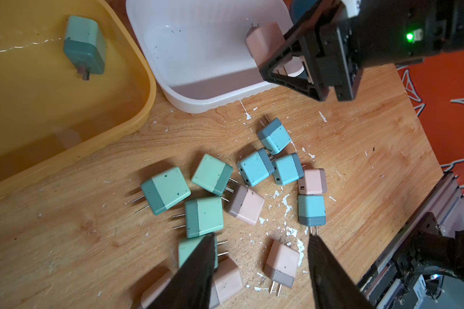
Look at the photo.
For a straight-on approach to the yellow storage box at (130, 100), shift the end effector 6.8 inches left and 0.8 inches up.
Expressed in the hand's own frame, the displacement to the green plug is 7.7 inches left, 3.4 inches up and 6.5 inches forward.
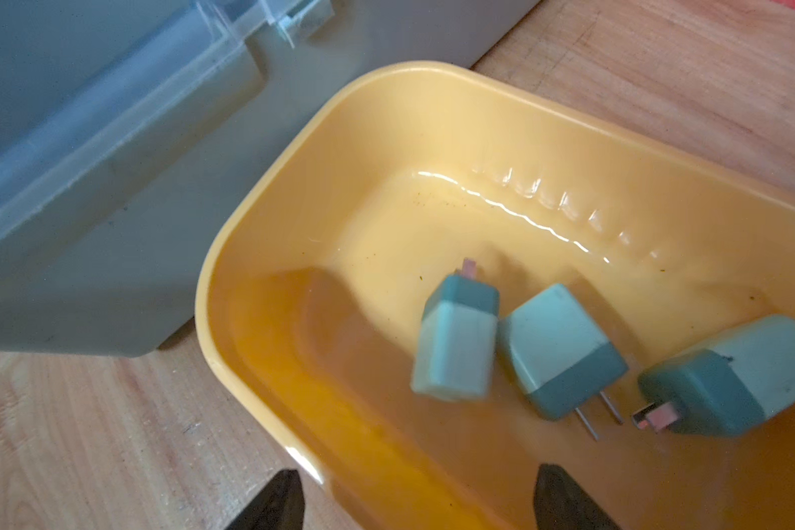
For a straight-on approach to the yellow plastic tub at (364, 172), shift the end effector 1.4 inches left and 2.3 inches up.
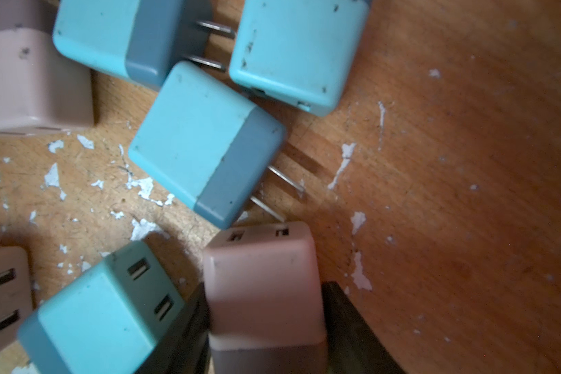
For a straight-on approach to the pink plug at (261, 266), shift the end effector 0.1 inches left and 1.0 inches up.
